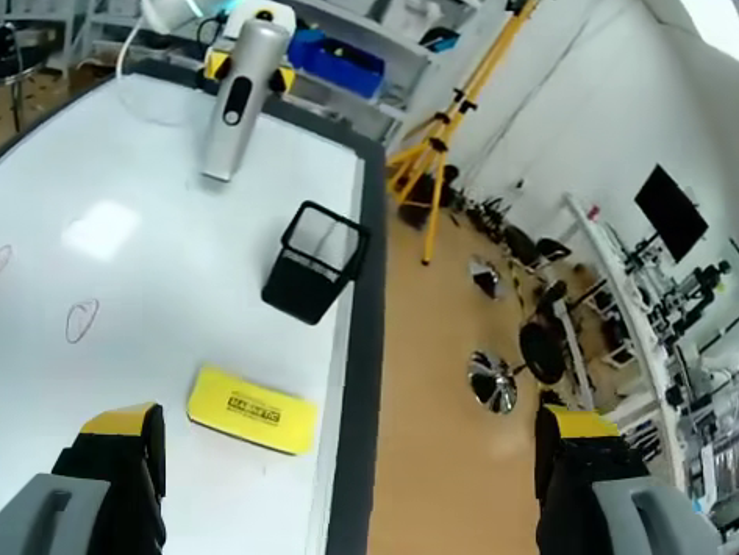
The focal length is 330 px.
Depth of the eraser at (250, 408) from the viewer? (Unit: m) 0.249 m
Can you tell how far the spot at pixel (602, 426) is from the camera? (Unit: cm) 7.1 cm
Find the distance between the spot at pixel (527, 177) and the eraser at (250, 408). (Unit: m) 2.883 m
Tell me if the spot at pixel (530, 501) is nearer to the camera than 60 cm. no
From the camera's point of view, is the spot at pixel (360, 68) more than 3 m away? no
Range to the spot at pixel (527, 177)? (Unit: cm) 253.1 cm
